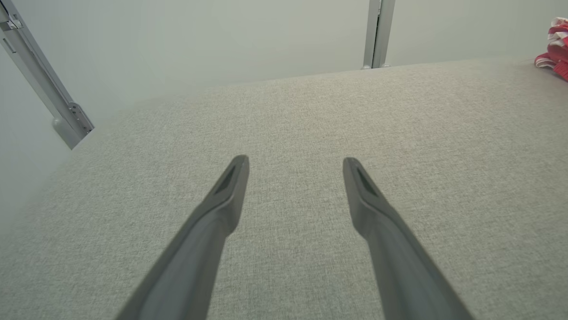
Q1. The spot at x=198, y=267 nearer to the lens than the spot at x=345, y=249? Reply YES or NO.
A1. YES

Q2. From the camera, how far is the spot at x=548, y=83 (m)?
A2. 0.313 meters

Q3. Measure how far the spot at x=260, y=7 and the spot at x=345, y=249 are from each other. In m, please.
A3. 0.684 meters

